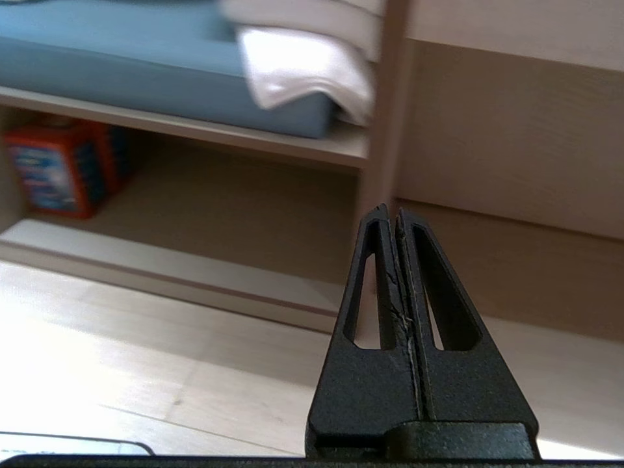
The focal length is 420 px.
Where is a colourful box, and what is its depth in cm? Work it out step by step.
Pixel: (51, 147)
Edges: (41, 119), (79, 217)
Apparent span = √((79 − 41)² + (217 − 119)²) = 105 px
Physical span ≈ 21.8 cm
Depth = focal length × physical span / apparent span = 420 × 21.8 / 105 = 87.2 cm
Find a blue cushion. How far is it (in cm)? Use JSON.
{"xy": [138, 54], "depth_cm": 59.7}
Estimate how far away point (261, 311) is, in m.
0.852
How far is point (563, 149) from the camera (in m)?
1.041
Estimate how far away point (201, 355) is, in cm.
79.5
